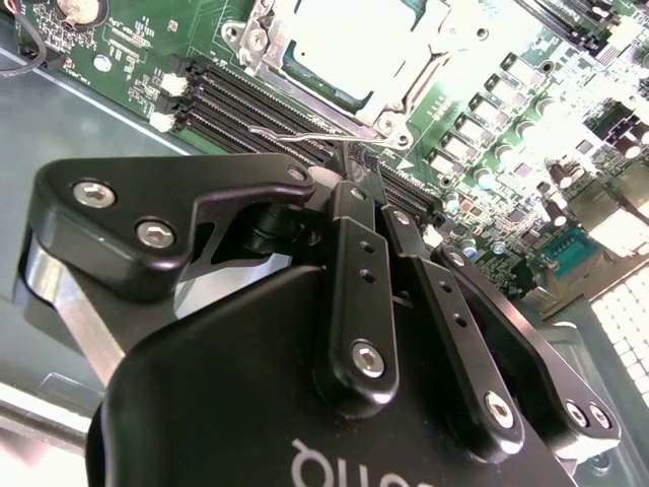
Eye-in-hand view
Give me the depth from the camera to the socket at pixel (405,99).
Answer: 0.189 meters.
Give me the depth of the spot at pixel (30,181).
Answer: 0.156 meters.
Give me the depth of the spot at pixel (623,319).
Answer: 0.180 meters.
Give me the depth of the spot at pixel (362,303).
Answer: 0.080 meters.
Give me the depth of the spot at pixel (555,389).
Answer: 0.093 meters.
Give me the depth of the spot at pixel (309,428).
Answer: 0.062 meters.
